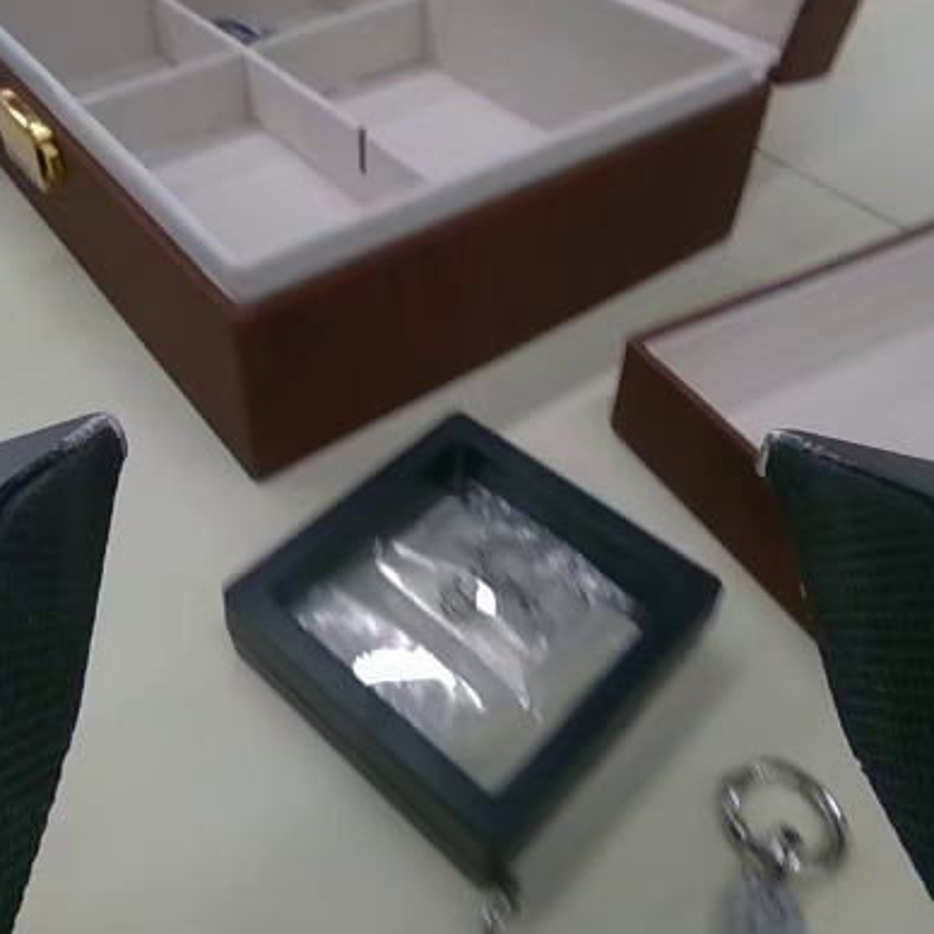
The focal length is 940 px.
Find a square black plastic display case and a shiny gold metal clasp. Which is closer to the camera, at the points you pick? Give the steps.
Square black plastic display case: at (480, 826), depth ≈ 14.7 cm
Shiny gold metal clasp: at (25, 133), depth ≈ 25.0 cm
Depths: 14.7 < 25.0
Closer: square black plastic display case
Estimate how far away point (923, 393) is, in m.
0.23
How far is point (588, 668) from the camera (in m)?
0.17
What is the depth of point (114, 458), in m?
0.10
